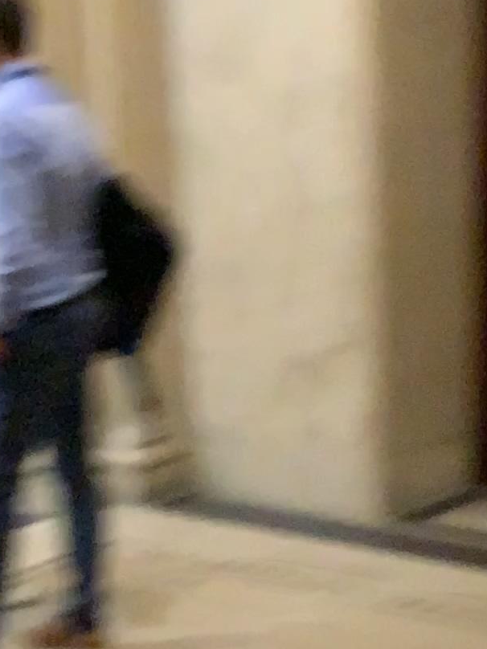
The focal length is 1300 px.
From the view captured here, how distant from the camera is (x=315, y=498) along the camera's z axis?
485cm

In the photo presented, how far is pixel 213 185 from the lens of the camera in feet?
16.0

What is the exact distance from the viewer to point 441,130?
4.69 m

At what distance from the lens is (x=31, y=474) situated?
3400 millimetres

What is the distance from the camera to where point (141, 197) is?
16.6 ft

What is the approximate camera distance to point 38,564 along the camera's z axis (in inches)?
137

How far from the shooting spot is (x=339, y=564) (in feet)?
13.8
